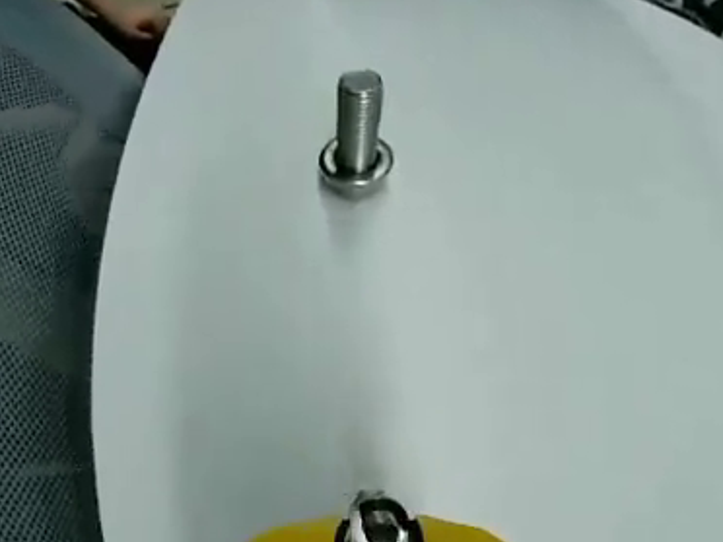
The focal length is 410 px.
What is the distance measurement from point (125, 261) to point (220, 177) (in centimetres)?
7.1

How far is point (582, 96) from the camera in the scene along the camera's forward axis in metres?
0.283

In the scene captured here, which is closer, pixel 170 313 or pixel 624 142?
pixel 170 313

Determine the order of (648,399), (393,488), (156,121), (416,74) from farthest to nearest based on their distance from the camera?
(416,74), (156,121), (648,399), (393,488)

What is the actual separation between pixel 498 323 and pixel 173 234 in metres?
0.175

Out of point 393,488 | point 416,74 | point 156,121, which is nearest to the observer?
point 393,488

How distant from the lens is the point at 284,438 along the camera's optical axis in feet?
0.537

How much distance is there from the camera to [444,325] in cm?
19.0

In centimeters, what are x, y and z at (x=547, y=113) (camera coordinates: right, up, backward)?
(13.3, 12.0, -26.6)

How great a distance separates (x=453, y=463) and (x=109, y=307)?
0.188m

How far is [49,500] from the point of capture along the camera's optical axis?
0.468 ft

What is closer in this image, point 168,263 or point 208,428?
point 208,428

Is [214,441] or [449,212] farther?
[449,212]

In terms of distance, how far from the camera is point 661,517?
0.481ft

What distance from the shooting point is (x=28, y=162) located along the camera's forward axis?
18.5 centimetres

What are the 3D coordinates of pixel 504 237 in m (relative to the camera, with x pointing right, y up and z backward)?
(0.077, 0.020, -0.213)

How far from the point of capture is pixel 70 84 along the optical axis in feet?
0.703

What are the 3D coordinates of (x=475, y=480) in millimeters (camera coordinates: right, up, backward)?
(51, -90, -158)

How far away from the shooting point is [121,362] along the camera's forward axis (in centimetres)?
17.5

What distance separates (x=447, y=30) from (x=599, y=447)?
332 millimetres

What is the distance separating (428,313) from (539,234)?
84 millimetres

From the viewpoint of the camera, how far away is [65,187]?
213 mm

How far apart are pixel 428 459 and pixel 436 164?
0.529ft
